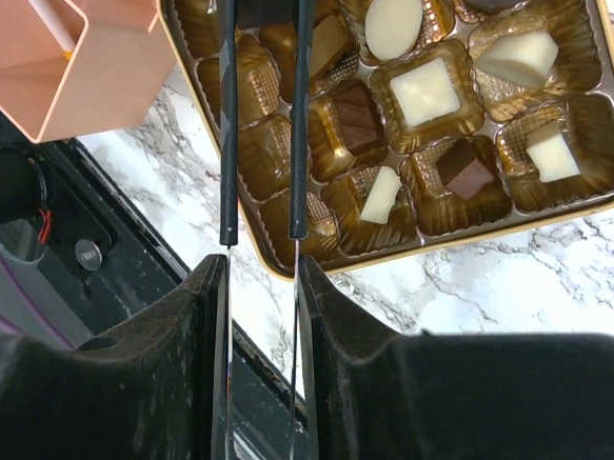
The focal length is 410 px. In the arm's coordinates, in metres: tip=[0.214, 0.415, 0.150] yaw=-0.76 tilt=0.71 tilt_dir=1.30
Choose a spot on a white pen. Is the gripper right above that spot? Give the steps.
White pen: pixel (40, 2)
Spot straight below the gripper: (331, 207)
Offset right in the picture ≈ -0.161 m
Offset up in the picture ≈ 0.114 m
Picture right, in the arm's axes = (cos(yaw), sin(yaw)) = (cos(-0.76), sin(-0.76)) = (0.725, -0.689)
Picture up, in the arm's axes = (-sin(yaw), cos(yaw)) = (0.689, 0.725)
Move = offset right × picture right + offset up × picture up = -0.161 × (0.725, -0.689) + 0.114 × (0.689, 0.725) = (-0.038, 0.194) m
Target = tip + move = (0.214, 0.415) + (-0.038, 0.194) = (0.176, 0.609) m
Length of the move = √((-0.038)² + 0.194²) = 0.198 m
Lined up (within 0.02 m)? 0.198 ≥ 0.02, so no
